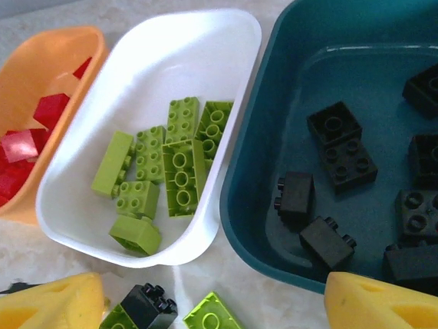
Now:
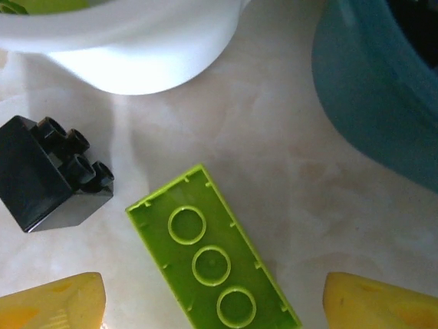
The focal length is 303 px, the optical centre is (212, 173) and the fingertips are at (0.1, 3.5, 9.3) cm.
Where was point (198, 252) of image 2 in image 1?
out of view
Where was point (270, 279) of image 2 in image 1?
out of view
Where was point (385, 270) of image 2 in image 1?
out of view
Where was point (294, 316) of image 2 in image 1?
out of view
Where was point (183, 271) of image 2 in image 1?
out of view
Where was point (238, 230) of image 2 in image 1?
[233, 321]
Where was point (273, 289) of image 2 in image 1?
out of view
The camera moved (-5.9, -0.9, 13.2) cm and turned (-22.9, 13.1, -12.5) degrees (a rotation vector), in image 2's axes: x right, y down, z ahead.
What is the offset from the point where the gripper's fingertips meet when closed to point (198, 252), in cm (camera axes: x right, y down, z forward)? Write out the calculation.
Same point in image 1: out of view, so can't triangulate
Depth ≈ 10.2 cm
Right of the camera = (x − centre x) × depth ÷ focal length = (198 − 212) × 10.2 ÷ 303 = -0.5 cm
Down from the camera = (y − centre y) × depth ÷ focal length = (252 − 173) × 10.2 ÷ 303 = 2.7 cm
Offset = (right, down, depth) − fingertips = (-0.5, 2.7, 10.2) − (0.1, 3.5, 9.3) = (-0.6, -0.8, 0.9) cm
Between the fingers? maybe
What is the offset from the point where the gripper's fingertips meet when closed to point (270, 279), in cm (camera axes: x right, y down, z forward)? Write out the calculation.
Same point in image 1: out of view, so can't triangulate
Depth ≈ 9.9 cm
Right of the camera = (x − centre x) × depth ÷ focal length = (270 − 212) × 9.9 ÷ 303 = 1.9 cm
Down from the camera = (y − centre y) × depth ÷ focal length = (279 − 173) × 9.9 ÷ 303 = 3.5 cm
Offset = (right, down, depth) − fingertips = (1.9, 3.5, 9.9) − (0.1, 3.5, 9.3) = (1.8, 0.0, 0.6) cm
Between the fingers? maybe
